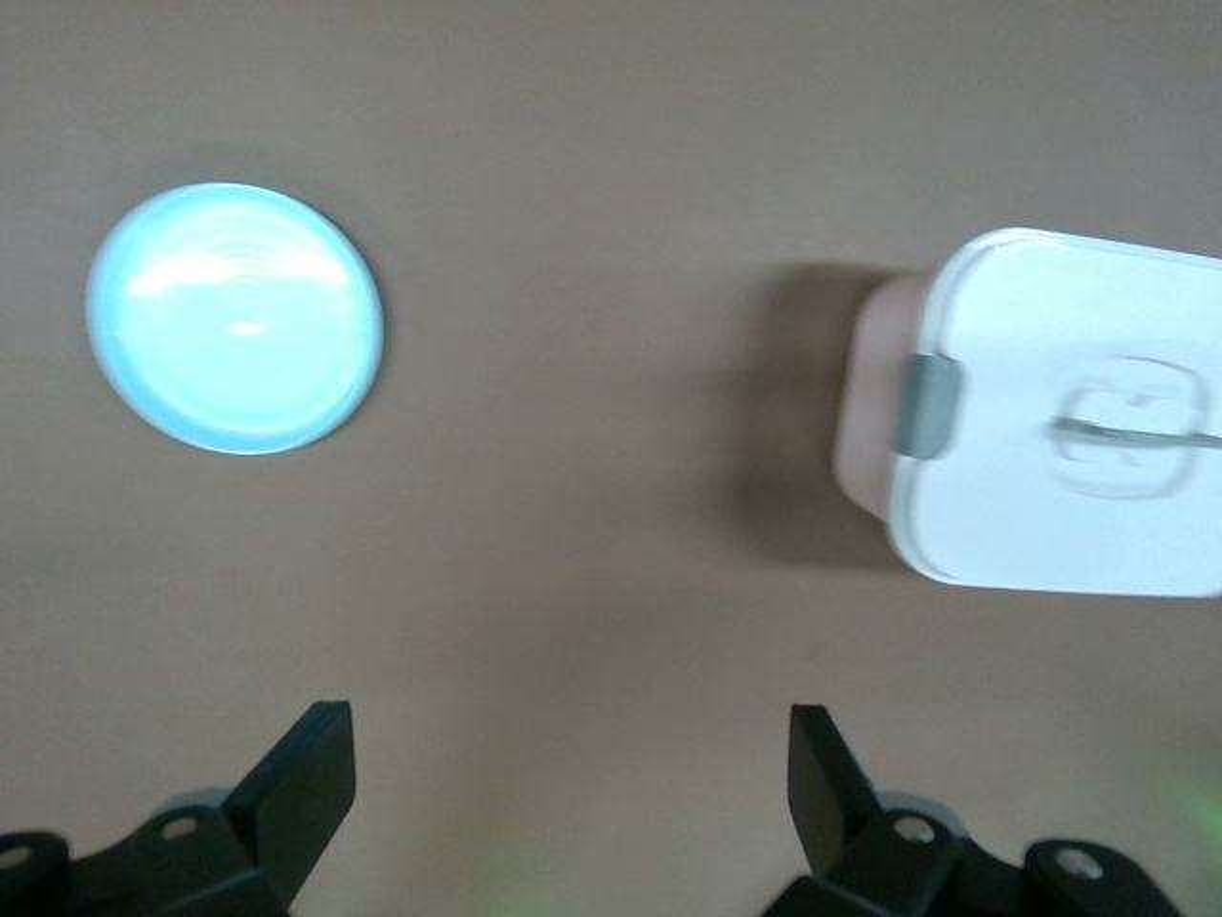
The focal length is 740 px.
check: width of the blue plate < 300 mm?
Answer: Yes
